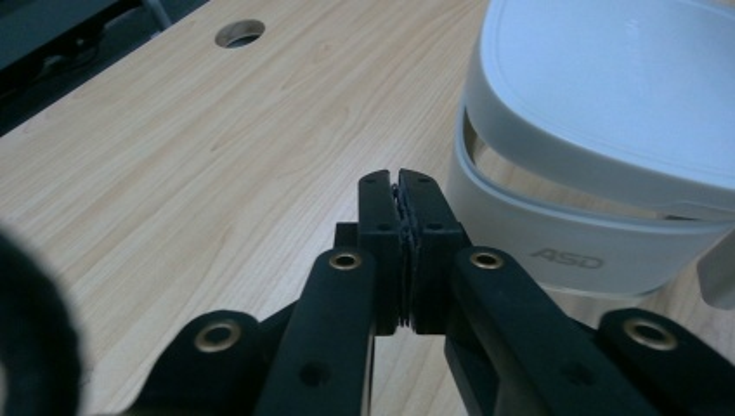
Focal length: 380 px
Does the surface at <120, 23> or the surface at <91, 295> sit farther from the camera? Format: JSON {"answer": "surface at <120, 23>"}
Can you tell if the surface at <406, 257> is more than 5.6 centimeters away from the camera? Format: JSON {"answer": true}
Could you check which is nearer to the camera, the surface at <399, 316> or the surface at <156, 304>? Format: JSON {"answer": "surface at <399, 316>"}
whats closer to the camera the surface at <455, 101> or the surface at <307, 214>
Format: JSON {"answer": "surface at <307, 214>"}
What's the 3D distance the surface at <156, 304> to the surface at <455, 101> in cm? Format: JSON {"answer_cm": 23.2}
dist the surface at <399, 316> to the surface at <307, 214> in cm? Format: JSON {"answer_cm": 15.0}
